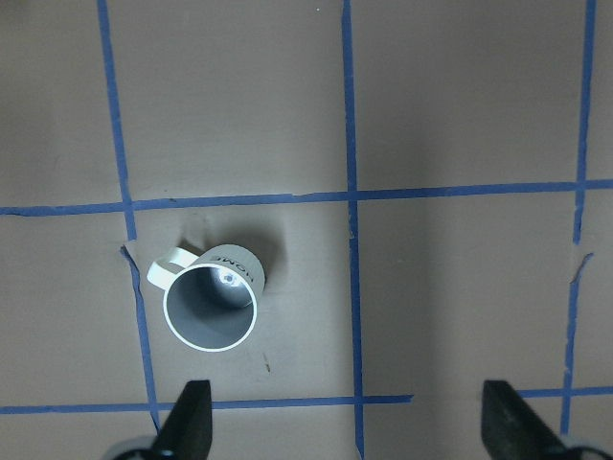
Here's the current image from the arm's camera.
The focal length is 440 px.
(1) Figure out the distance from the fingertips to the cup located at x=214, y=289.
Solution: ~35.1 centimeters
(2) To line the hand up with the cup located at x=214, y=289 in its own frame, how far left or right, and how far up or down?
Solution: 12.0 centimeters left; 4.4 centimeters down
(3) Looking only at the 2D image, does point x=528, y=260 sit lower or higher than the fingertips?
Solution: higher
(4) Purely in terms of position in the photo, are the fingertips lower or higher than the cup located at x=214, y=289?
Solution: lower
